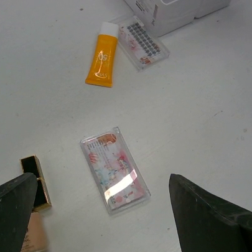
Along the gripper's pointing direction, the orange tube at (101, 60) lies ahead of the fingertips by 12 in.
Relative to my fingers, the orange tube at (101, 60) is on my left.
